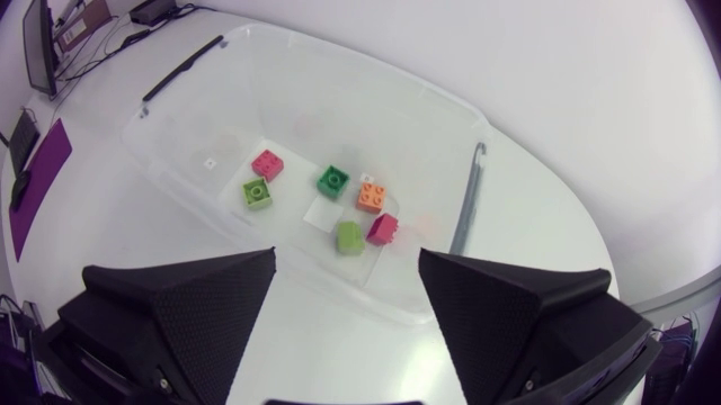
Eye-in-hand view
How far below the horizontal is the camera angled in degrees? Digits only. 64
